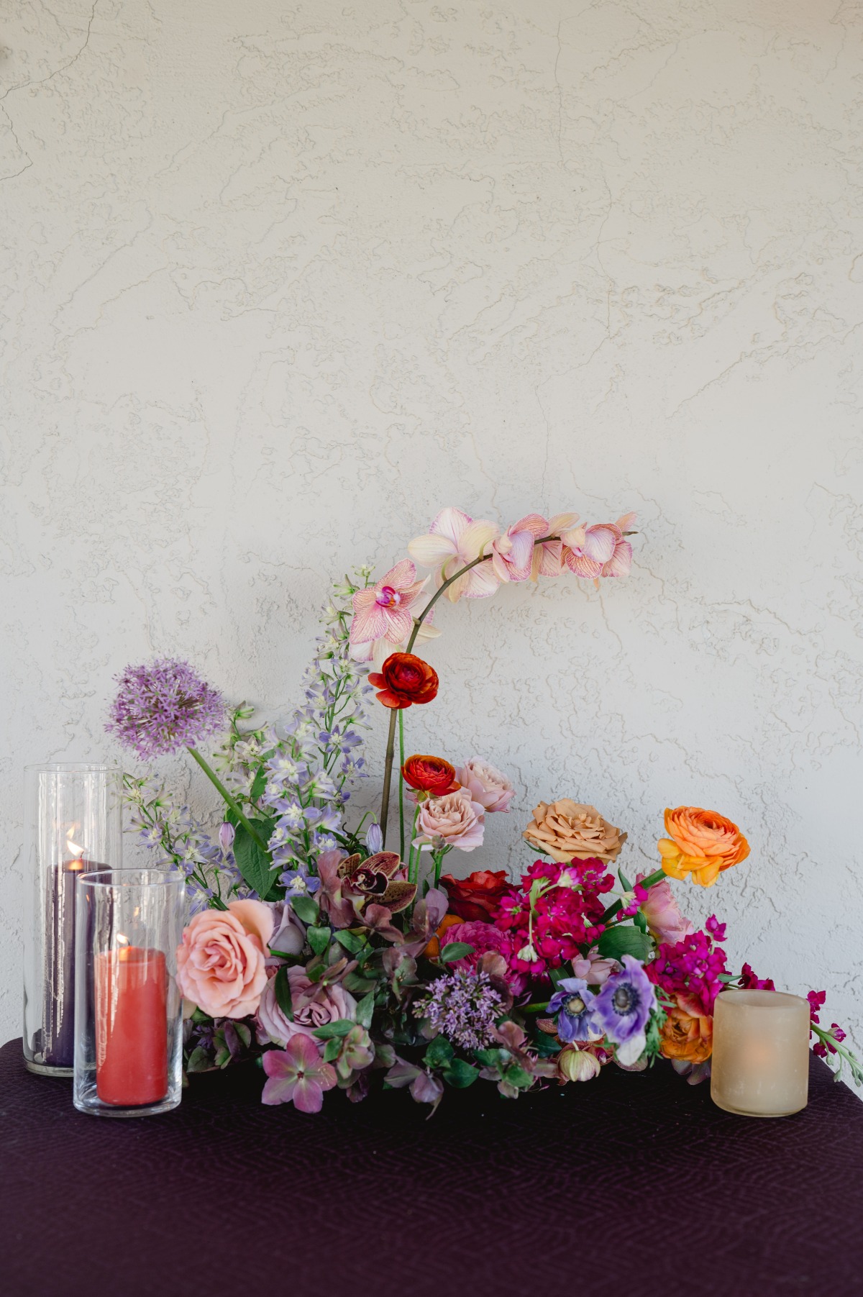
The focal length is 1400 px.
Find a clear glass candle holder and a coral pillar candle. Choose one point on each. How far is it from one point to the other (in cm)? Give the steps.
Clear glass candle holder: at (49, 895), depth ≈ 117.4 cm
Coral pillar candle: at (131, 1026), depth ≈ 104.7 cm
Difference in the image plane ≈ 12.2 cm
Depth difference = 117.4 − 104.7 = 12.7 cm
Distance = √(difference in the image plane² + depth difference²) = √(12.2² + 12.7²) = 17.6 cm
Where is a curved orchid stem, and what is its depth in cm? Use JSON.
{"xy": [410, 650], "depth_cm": 127.5}
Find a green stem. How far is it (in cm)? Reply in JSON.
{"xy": [400, 783], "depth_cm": 127.8}
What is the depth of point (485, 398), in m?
1.369
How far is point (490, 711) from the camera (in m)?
1.359
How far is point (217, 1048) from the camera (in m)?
1.128
